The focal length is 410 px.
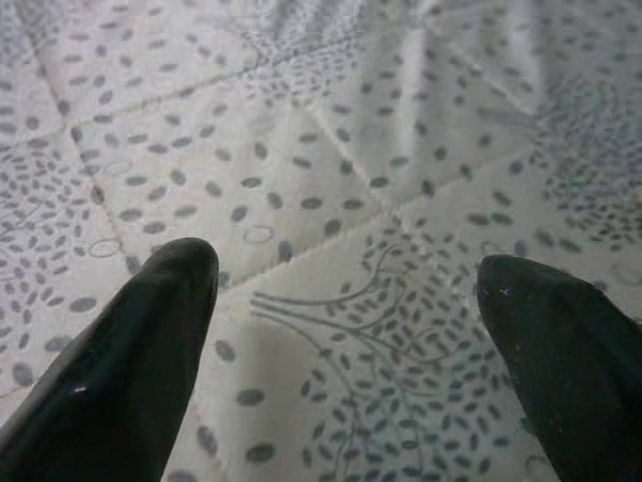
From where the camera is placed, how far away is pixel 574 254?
0.168 metres

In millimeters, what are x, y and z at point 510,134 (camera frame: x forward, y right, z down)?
(199, 90, -52)

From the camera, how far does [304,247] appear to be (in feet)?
0.529

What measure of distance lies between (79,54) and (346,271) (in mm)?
177

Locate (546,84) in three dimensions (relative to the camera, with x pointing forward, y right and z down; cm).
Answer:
(21.8, 11.9, -8.4)

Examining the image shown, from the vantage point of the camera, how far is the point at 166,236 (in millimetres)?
159

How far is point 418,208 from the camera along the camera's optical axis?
0.570 ft

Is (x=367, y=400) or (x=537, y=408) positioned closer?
(x=537, y=408)

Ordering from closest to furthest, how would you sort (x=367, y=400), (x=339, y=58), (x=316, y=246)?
1. (x=367, y=400)
2. (x=316, y=246)
3. (x=339, y=58)

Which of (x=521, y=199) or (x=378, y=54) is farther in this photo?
(x=378, y=54)

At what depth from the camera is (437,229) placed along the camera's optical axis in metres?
0.169

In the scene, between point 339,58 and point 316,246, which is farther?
point 339,58

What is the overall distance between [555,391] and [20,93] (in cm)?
23.9

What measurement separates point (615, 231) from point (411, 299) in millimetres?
99

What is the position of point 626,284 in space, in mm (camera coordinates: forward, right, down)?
(163, 121, 18)

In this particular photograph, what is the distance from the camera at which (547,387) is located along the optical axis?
0.248 feet

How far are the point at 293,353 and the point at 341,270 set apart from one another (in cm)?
3.7

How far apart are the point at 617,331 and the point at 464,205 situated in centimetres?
11.6

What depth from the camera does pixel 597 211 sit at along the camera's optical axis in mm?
180

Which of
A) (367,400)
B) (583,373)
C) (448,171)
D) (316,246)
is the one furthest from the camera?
(448,171)

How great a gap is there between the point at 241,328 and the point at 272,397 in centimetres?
2.6

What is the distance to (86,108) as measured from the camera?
0.619 ft

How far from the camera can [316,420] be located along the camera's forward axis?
0.131 m
